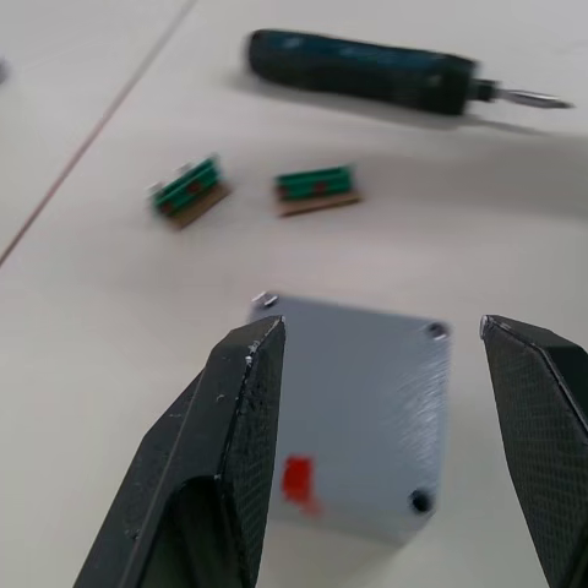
Determine if the green terminal block seen at (192, 195) sits right or left of the small screw in the picture.
=> left
With the green terminal block seen at (192, 195) as the destination, does the small screw travel closer to the camera or farther from the camera?
=> farther
Looking at the gripper camera image, is the green terminal block seen at (192, 195) narrower than 10 millimeters? (yes/no)
=> No.
